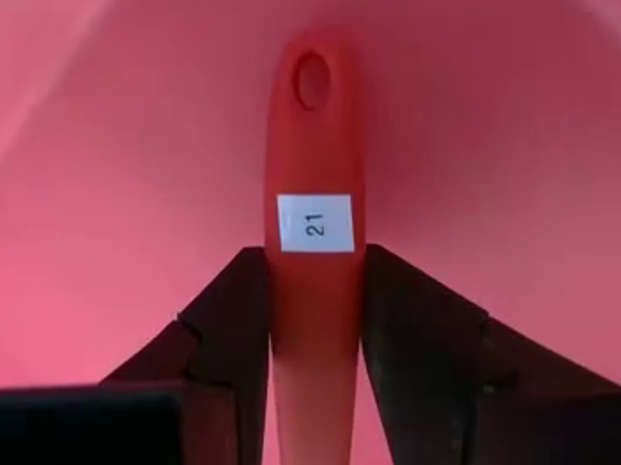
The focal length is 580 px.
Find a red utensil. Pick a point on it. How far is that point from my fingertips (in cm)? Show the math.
Where the fingertips would meet: at (310, 266), depth: about 11.0 cm
Red utensil: at (314, 179), depth: about 9.6 cm
Forward = object depth - fingertip depth = 9.6 - 11.0 = -1.4 cm
Right of the fingertips: about -0.1 cm
Down from the fingertips: about -1.7 cm
Straight-line distance = sqrt(forward^2 + right^2 + down^2) = sqrt((-1.4)^2 + (-0.1)^2 + (-1.7)^2) = 2.2 cm
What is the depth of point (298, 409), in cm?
10.1
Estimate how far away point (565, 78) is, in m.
0.101
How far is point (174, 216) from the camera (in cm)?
12.9
